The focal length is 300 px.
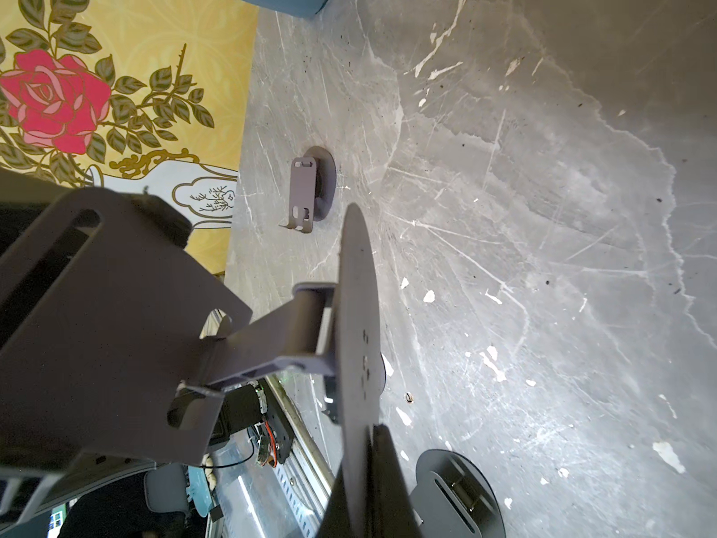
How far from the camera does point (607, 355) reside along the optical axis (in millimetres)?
173

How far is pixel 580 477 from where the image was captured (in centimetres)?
18.7

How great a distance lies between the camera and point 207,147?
579 millimetres

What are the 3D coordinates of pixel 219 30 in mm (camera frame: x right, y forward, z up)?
(-226, 499, 361)

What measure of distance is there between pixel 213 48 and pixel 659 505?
0.70 meters

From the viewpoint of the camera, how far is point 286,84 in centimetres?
39.8

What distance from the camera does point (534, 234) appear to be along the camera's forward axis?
19.6cm

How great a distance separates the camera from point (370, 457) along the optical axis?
0.08m

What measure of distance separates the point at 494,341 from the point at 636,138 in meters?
0.14

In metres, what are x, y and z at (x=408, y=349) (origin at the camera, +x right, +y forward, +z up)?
(0.048, 0.280, -0.070)

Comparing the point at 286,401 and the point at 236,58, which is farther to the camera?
the point at 236,58

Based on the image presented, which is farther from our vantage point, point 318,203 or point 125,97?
point 125,97

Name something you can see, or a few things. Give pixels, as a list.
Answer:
- grey metal phone stand [279,340]

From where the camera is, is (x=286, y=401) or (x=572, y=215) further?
(x=286, y=401)

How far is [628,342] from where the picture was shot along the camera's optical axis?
16.5 cm

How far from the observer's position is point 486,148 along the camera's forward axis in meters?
0.22

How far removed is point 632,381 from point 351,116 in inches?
11.79

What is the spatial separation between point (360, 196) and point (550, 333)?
20.2cm
